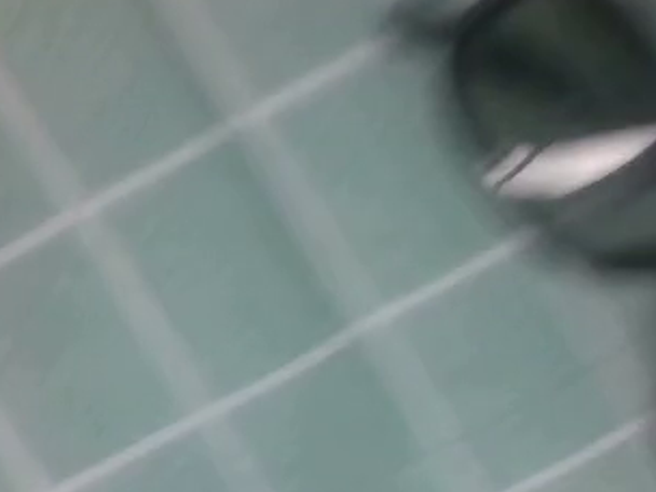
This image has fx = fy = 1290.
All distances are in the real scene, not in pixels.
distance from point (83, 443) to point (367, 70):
9.3 cm
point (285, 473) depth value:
26.1 cm
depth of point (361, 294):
25.7 cm
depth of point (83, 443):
25.8 cm
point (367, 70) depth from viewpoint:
25.2 cm
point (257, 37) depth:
25.0 cm
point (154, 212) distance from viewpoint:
25.3 cm
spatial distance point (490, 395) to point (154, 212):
7.7 cm
